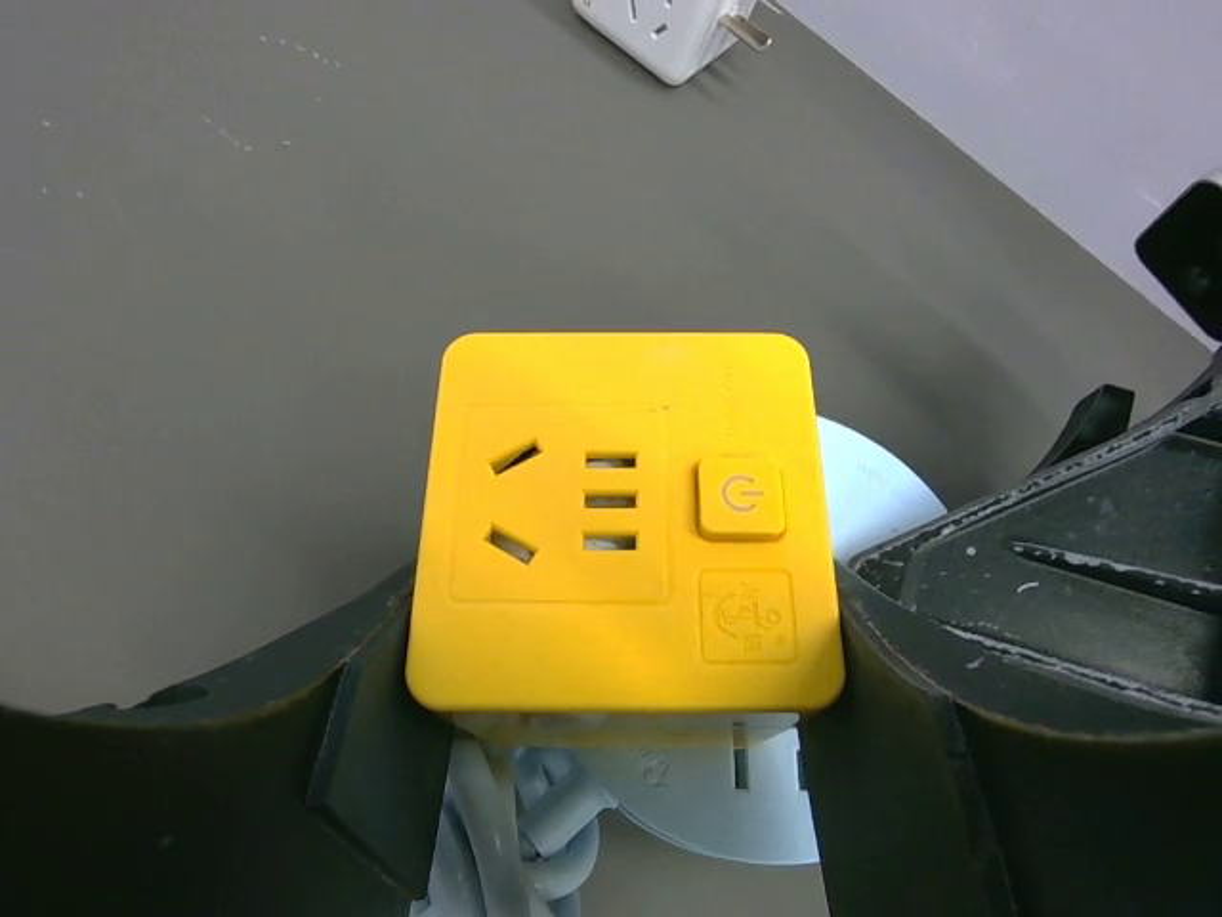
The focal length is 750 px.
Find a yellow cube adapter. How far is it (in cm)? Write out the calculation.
Pixel: (625, 568)
Edges: (421, 538), (829, 538)
Apparent size = 829 - 421 = 408 px
Real size ≈ 5.7 cm
Distance from the camera = focal length × real size / apparent size = 750 × 5.7 / 408 = 10.5 cm
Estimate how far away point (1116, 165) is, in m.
0.353
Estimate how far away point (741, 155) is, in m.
0.307
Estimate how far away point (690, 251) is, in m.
0.277
